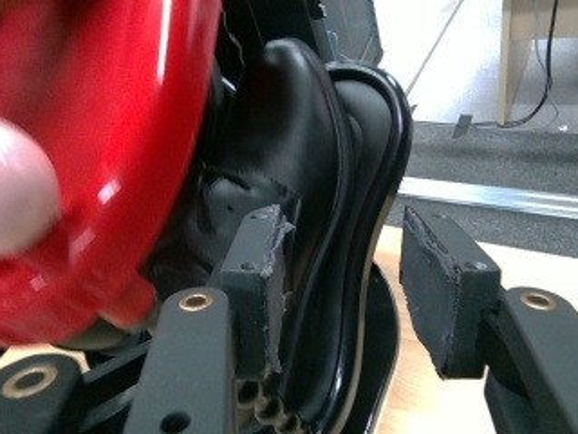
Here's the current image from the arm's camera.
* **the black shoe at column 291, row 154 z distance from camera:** 0.242 meters
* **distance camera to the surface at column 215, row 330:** 0.064 meters
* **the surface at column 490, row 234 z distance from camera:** 1.169 meters
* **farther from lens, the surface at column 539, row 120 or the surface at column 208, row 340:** the surface at column 539, row 120
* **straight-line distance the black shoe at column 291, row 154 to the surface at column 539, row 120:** 1.532 meters
